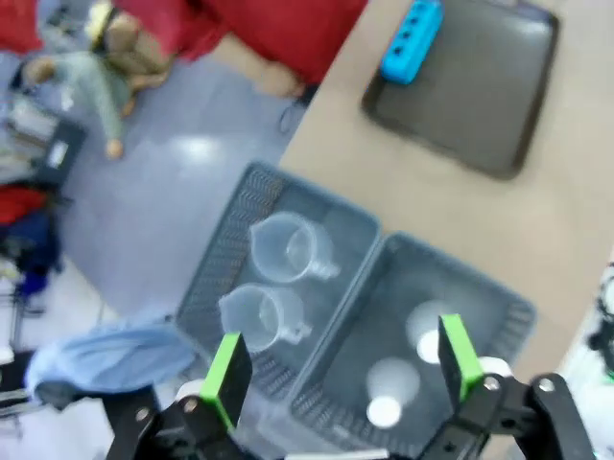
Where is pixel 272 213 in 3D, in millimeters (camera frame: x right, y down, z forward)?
(-65, -39, 611)

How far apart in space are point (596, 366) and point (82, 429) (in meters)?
3.088

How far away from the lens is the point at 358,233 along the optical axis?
22.03 inches

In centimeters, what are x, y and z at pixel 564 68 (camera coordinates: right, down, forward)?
(47.0, -30.9, 46.5)

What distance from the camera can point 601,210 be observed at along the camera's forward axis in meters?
0.433

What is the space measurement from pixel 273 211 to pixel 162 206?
147.9 cm

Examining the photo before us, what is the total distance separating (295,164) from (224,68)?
155.3cm

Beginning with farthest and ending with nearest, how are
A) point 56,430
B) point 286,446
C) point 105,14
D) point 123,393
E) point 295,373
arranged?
point 56,430, point 105,14, point 286,446, point 123,393, point 295,373

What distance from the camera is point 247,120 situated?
68.03 inches

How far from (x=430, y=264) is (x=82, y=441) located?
2.964 meters

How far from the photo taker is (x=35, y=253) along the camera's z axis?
208.3 centimetres

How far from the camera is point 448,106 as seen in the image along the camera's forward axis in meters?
0.531

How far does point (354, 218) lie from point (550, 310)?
35.9 centimetres

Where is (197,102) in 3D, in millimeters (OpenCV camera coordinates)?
(-658, -781, 1867)

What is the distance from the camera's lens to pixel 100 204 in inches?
81.84

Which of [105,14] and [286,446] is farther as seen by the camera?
[105,14]

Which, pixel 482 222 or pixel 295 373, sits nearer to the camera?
pixel 482 222

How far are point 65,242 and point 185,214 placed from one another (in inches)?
49.79

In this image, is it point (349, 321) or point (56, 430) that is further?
point (56, 430)

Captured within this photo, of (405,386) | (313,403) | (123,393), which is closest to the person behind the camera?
(405,386)

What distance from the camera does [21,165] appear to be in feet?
6.184

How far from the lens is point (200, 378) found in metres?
1.675

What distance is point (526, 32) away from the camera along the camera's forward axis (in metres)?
0.489
